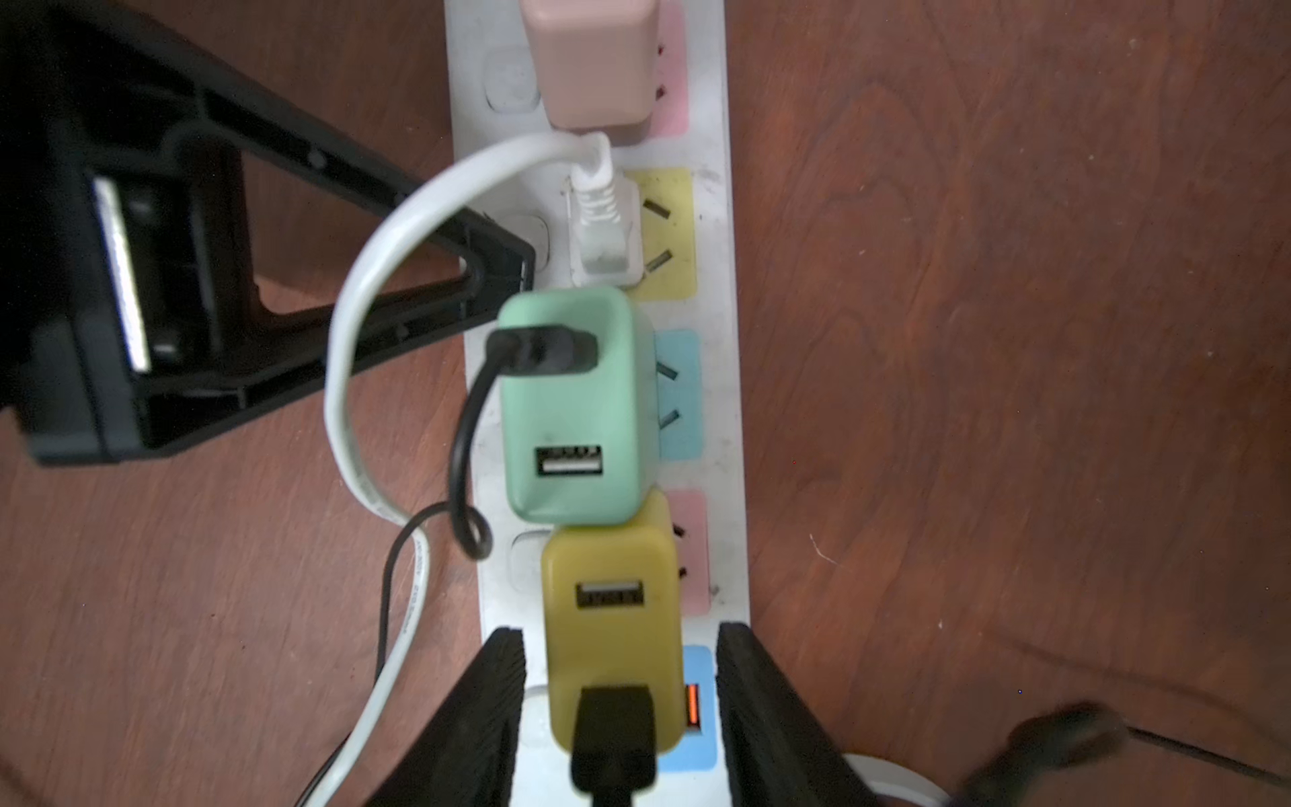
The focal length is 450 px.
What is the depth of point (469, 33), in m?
0.13
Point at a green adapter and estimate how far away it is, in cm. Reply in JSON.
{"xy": [580, 421], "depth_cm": 8.1}
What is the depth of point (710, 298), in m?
0.13
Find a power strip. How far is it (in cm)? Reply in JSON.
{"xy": [678, 166], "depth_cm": 12.5}
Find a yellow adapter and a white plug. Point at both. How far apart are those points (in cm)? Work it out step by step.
Yellow adapter: pixel (612, 590), depth ≈ 8.2 cm
White plug: pixel (607, 256), depth ≈ 11.1 cm
Gap in the image plane ≈ 6.5 cm
Depth gap = 11.1 - 8.2 = 2.9 cm
Distance = √(gap in the image plane² + depth gap²) = √(6.5² + 2.9²) = 7.1 cm
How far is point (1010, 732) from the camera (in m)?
0.16
